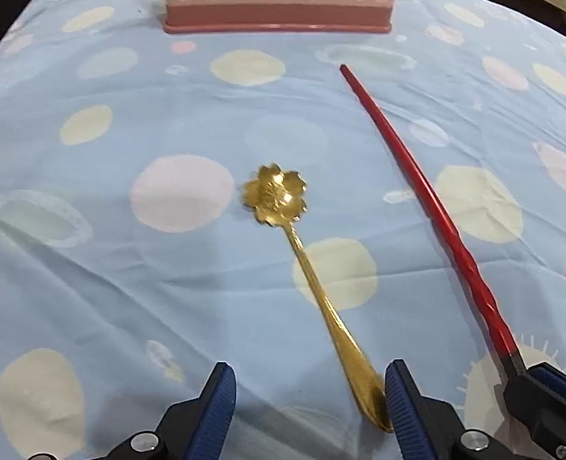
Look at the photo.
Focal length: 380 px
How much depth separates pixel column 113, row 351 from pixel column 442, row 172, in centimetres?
6.0 centimetres
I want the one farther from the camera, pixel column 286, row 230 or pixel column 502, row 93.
pixel column 502, row 93
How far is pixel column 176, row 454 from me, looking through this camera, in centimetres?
7.2 centimetres
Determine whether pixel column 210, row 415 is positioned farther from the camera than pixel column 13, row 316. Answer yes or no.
no
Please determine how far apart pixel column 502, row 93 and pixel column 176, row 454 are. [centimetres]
30.1 centimetres
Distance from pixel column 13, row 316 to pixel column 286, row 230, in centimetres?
12.8 centimetres
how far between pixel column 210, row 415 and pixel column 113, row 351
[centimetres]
5.8 centimetres
